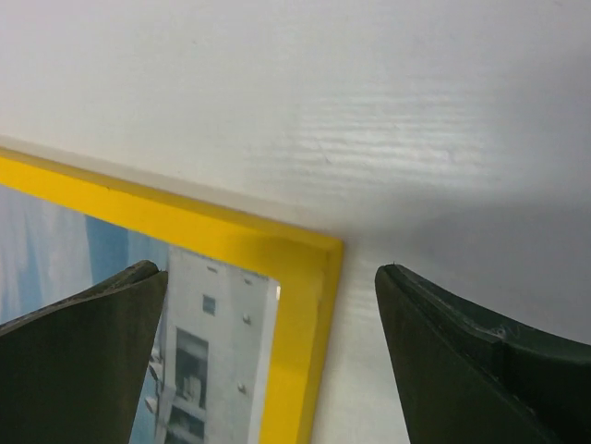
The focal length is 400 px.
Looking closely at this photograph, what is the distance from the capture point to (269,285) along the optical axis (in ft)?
0.648

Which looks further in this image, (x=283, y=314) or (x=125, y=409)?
(x=283, y=314)

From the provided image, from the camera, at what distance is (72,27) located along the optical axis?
23.3 centimetres

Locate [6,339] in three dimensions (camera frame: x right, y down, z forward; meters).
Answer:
(-0.055, 0.023, 0.073)

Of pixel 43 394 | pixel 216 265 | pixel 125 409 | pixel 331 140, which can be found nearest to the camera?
pixel 43 394

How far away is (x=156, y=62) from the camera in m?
0.209

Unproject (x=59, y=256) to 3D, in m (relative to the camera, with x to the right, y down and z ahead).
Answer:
(-0.169, 0.025, 0.278)

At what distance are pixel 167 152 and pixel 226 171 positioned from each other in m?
0.040

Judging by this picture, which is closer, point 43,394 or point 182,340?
point 43,394

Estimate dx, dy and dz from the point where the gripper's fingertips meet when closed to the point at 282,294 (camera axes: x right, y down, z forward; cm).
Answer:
(0.4, 1.5, 3.5)

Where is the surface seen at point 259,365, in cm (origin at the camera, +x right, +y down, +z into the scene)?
(-1.9, 7.5, 20.8)

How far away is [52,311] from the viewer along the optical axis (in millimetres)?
91

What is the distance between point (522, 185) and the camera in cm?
14.6

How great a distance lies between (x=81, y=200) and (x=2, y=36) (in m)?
0.142

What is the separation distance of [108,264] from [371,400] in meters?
0.175

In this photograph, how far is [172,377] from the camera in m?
0.237

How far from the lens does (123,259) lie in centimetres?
24.1

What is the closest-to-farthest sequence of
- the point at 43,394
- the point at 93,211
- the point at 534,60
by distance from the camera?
1. the point at 43,394
2. the point at 534,60
3. the point at 93,211

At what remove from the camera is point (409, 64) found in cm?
15.5

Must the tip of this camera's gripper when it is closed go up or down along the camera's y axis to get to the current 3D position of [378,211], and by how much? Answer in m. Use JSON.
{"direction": "up", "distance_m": 0.022}

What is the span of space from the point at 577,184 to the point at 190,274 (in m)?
0.178

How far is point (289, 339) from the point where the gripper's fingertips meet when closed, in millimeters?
53

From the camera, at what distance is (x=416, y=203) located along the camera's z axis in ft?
0.534

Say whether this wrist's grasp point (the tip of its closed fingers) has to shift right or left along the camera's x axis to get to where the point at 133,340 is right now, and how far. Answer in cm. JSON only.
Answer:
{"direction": "left", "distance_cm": 3.9}

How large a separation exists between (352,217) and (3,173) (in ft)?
0.810

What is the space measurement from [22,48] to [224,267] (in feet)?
0.687

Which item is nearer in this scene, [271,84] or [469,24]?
[469,24]
